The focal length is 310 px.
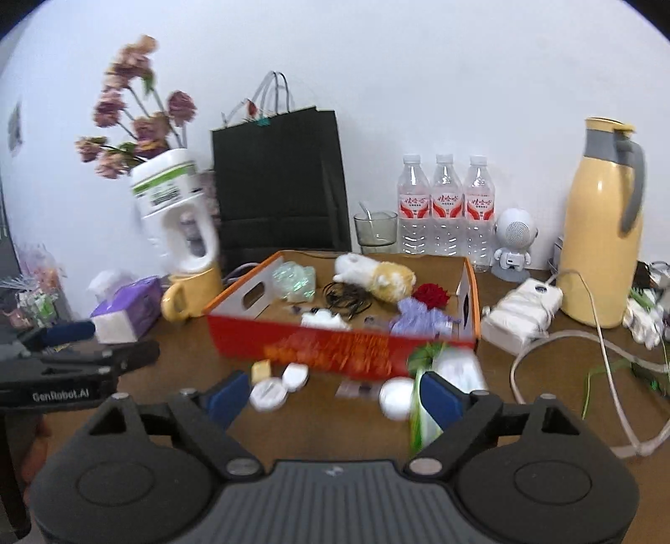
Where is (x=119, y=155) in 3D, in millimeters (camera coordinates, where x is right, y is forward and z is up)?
(-472, 503, 321)

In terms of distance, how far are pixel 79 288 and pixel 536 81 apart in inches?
77.96

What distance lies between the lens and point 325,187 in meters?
0.517

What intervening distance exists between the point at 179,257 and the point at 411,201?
1.381 feet

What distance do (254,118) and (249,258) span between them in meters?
0.295

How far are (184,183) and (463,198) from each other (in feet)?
1.580

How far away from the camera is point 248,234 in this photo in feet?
2.007

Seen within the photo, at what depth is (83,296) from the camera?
4.169 feet

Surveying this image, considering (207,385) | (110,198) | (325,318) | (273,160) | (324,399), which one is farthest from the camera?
(110,198)

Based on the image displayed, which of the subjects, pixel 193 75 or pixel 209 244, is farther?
pixel 193 75

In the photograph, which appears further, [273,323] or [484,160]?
[484,160]

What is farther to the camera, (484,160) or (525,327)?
(484,160)

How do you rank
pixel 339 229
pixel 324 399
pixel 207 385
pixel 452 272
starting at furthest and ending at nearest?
pixel 339 229 → pixel 452 272 → pixel 207 385 → pixel 324 399

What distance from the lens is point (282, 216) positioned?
0.570 metres

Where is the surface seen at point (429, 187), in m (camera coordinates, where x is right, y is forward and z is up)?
(0.175, 0.534, 0.213)

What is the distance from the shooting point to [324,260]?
53.4 cm

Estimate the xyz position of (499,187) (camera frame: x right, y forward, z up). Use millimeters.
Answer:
(317, 514, 221)

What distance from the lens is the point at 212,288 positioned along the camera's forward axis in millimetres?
510

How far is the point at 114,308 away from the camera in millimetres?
425

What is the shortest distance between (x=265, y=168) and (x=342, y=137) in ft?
0.552

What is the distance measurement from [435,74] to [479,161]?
0.188 m

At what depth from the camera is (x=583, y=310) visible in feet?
1.183

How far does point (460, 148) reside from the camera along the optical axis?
50.4 cm
